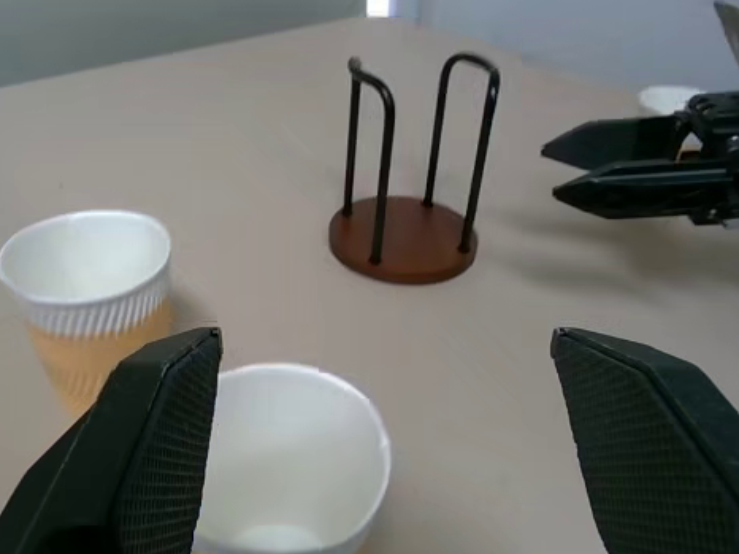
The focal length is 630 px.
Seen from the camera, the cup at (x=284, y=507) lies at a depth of 9 inches.
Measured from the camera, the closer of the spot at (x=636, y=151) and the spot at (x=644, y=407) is the spot at (x=644, y=407).
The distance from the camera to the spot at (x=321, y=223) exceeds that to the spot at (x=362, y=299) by 3 inches.
